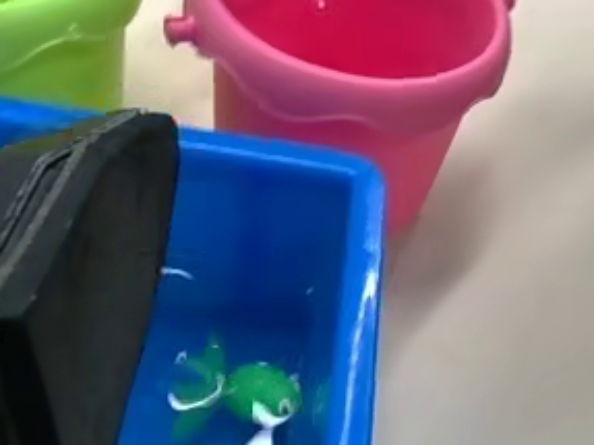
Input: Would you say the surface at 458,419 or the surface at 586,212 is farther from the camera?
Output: The surface at 586,212, I'd say.
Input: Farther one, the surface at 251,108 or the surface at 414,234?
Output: That would be the surface at 414,234.
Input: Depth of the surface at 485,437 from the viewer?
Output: That's 11.2 in.
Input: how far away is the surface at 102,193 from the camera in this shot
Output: It's roughly 3.0 in from the lens.
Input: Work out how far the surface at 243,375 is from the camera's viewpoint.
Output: The surface at 243,375 sits about 10.4 in away.
